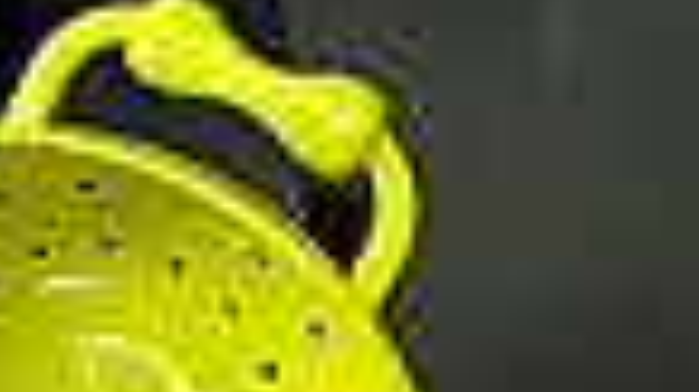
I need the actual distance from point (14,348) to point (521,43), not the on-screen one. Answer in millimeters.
298 mm
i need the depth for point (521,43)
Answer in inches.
15.6 in
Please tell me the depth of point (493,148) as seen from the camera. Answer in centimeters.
40.1 cm
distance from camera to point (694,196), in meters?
0.378 m
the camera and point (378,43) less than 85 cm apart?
yes
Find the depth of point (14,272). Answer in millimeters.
146 mm
